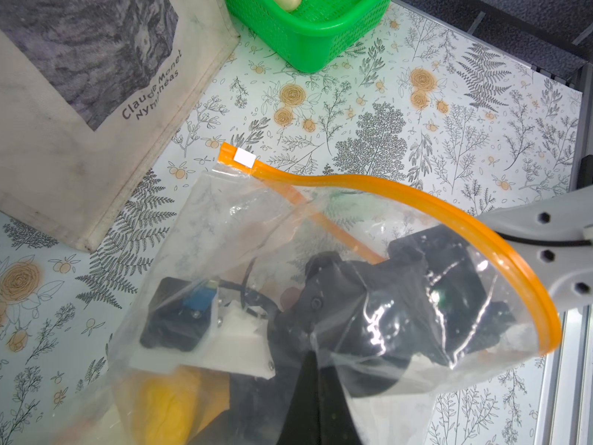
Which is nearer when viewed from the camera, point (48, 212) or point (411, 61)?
point (48, 212)

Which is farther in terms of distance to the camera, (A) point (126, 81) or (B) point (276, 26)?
(B) point (276, 26)

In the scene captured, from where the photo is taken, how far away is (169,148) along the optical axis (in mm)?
347

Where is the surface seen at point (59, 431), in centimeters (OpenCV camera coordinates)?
(-22.4, 18.5, 25.5)

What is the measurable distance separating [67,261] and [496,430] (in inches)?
20.01

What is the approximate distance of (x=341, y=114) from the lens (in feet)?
1.234

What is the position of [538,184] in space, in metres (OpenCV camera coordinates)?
(0.369, -0.054, 0.355)

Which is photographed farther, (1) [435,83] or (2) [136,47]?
(1) [435,83]

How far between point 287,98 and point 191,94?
13.4 centimetres

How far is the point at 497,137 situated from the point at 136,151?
51.6 centimetres

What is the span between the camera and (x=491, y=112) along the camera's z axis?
39.0cm

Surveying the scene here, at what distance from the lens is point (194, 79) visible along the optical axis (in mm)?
353

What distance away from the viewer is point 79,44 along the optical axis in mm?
200

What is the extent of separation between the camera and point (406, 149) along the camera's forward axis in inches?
14.29

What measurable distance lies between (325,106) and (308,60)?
0.063 meters

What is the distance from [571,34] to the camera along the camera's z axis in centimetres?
41.8

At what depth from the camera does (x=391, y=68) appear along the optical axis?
16.07 inches
